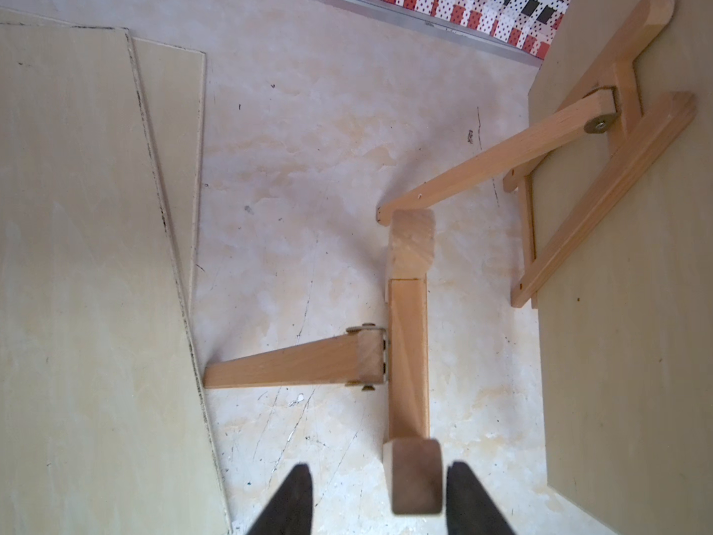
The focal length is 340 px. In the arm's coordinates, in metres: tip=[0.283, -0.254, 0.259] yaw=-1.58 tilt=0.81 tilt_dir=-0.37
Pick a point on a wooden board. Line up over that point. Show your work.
Wooden board: at (58, 486)
Going straight down, the gripper lands at: (377, 483)
Offset right in the picture ≈ -0.165 m
Offset up in the picture ≈ -0.037 m
Picture right, in the arm's axes = (cos(yaw), sin(yaw)) = (cos(-1.58), sin(-1.58)) = (-0.009, -1.000)
Picture up, in the arm's axes = (-sin(yaw), cos(yaw)) = (1.000, -0.009)
Move = offset right × picture right + offset up × picture up = -0.165 × (-0.009, -1.000) + (-0.037) × (1.000, -0.009) = (-0.036, 0.165) m
Target = tip + move = (0.283, -0.254) + (-0.036, 0.165) = (0.247, -0.089) m
Length of the move = √((-0.036)² + 0.165²) = 0.169 m
Lined up already (within 0.02 m)? 0.169 ≥ 0.02, so no
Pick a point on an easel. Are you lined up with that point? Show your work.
Easel: at (599, 107)
Going straight down, the gripper lands at: (377, 483)
Offset right in the picture ≈ 0.172 m
Offset up in the picture ≈ 0.198 m
Picture right, in the arm's axes = (cos(yaw), sin(yaw)) = (cos(-1.58), sin(-1.58)) = (-0.009, -1.000)
Picture up, in the arm's axes = (-sin(yaw), cos(yaw)) = (1.000, -0.009)
Move = offset right × picture right + offset up × picture up = 0.172 × (-0.009, -1.000) + 0.198 × (1.000, -0.009) = (0.196, -0.174) m
Target = tip + move = (0.283, -0.254) + (0.196, -0.174) = (0.479, -0.428) m
Length of the move = √(0.196² + (-0.174)²) = 0.262 m
Lined up (within 0.02 m)? 0.262 ≥ 0.02, so no
